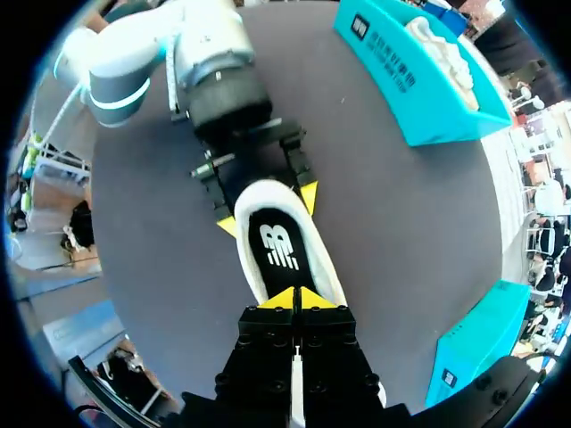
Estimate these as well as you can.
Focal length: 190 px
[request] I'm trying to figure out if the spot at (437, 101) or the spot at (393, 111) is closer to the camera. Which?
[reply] The spot at (437, 101) is closest.
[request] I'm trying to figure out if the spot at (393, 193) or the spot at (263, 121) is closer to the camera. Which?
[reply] The spot at (263, 121) is closest.
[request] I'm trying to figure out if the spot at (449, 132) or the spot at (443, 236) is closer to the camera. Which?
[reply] The spot at (449, 132) is closest.
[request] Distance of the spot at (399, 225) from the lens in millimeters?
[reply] Approximately 260 millimetres.
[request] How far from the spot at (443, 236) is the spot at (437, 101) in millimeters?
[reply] Looks like 232 millimetres.
